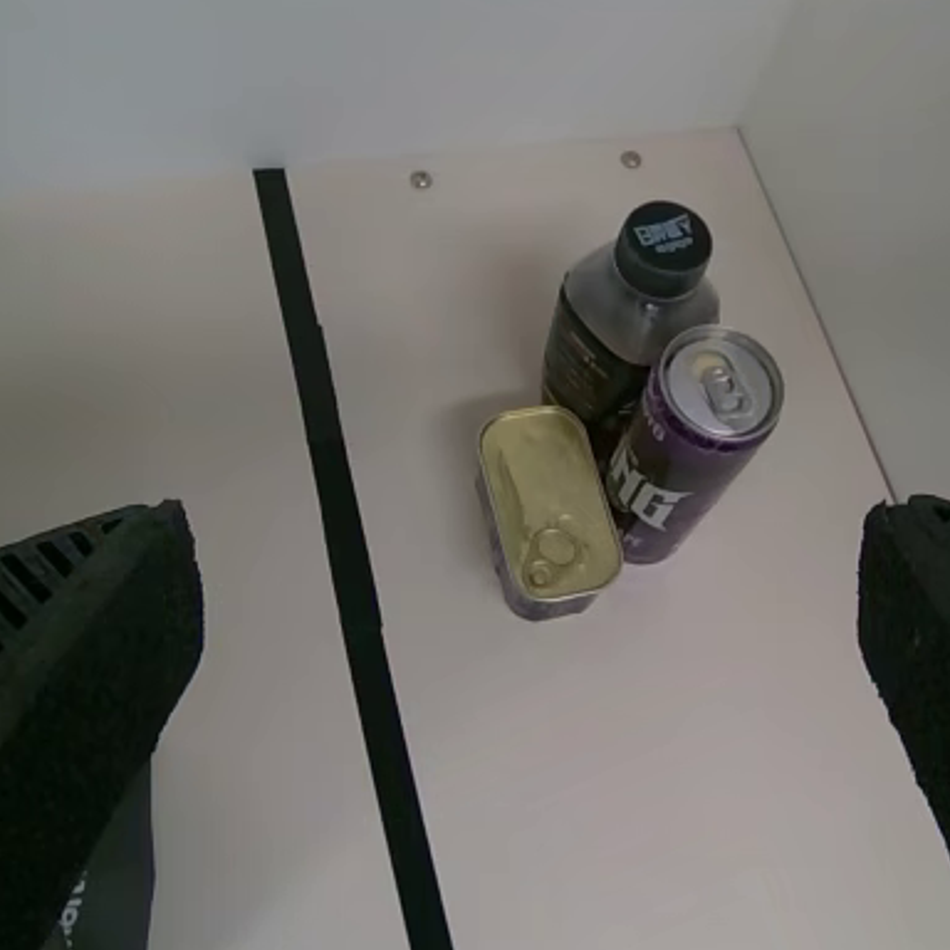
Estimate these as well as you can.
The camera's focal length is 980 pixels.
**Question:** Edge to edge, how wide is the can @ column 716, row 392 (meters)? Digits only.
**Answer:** 0.049

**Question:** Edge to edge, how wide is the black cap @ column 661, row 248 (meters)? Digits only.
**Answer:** 0.039

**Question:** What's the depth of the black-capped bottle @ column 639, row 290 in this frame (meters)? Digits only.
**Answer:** 0.420

